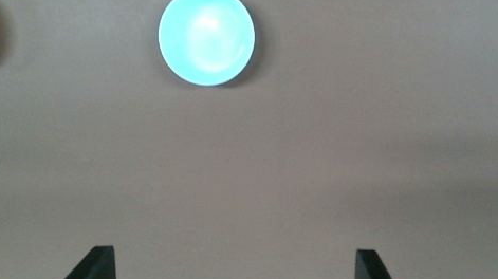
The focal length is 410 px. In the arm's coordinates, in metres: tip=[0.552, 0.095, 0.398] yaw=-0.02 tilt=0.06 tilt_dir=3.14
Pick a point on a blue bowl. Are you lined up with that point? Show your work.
Blue bowl: at (206, 36)
Spot straight below the gripper: (274, 119)
Offset right in the image ≈ -0.088 m
Offset up in the image ≈ 0.111 m
Image right, in the arm's axes = (cos(yaw), sin(yaw)) = (cos(-0.02), sin(-0.02)) = (1.000, -0.020)
Image up, in the arm's axes = (-sin(yaw), cos(yaw)) = (0.020, 1.000)
Move = offset right · image right + offset up · image up = -0.088 · (1.000, -0.020) + 0.111 · (0.020, 1.000) = (-0.086, 0.113) m
Goal = tip + move = (0.552, 0.095) + (-0.086, 0.113) = (0.466, 0.208) m
Distance to move = √((-0.086)² + 0.113²) = 0.142 m
Lined up (within 0.02 m)? 0.142 ≥ 0.02, so no
